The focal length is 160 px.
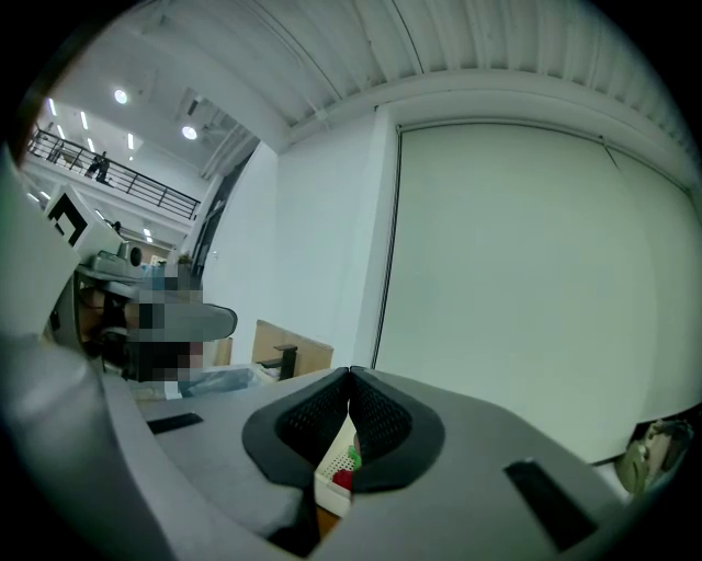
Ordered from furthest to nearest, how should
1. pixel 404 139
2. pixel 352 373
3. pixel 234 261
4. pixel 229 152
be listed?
pixel 229 152 → pixel 234 261 → pixel 404 139 → pixel 352 373

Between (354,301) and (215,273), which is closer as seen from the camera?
(354,301)

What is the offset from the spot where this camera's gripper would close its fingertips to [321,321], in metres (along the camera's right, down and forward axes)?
(-0.131, 0.120, 0.637)

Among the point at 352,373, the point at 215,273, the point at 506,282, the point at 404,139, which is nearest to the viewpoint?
the point at 352,373

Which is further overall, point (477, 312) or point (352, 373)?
point (477, 312)

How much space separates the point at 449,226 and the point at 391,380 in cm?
89.1

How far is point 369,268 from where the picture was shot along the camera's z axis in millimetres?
684

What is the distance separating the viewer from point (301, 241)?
37.47 inches

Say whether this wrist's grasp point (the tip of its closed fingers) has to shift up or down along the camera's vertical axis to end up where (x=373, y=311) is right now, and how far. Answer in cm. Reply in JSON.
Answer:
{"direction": "down", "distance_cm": 7.6}

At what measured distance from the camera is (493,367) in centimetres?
52.5

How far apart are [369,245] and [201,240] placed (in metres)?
5.345

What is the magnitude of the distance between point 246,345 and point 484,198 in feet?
5.621

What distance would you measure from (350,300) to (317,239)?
0.425m

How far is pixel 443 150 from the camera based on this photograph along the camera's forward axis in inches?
33.39

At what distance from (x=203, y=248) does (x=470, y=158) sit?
16.839 ft

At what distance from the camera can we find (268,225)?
1213 millimetres

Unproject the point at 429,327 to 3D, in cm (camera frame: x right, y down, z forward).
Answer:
(35.2, 19.5, 69.7)

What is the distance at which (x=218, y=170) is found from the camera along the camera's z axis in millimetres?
3993

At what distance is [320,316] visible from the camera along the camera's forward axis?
0.754 meters

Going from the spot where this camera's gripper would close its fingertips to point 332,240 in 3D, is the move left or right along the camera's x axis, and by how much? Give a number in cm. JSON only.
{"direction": "left", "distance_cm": 9.1}

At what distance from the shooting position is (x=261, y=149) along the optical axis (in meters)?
2.196

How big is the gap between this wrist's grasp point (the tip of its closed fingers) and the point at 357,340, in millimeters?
552

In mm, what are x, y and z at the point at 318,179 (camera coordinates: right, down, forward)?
(-235, -747, 1044)

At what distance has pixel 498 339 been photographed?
543 millimetres

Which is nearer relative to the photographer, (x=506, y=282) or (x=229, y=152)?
(x=506, y=282)

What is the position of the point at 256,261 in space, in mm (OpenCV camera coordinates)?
(-736, -176, 1161)

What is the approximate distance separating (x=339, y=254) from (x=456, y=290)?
1.881 ft
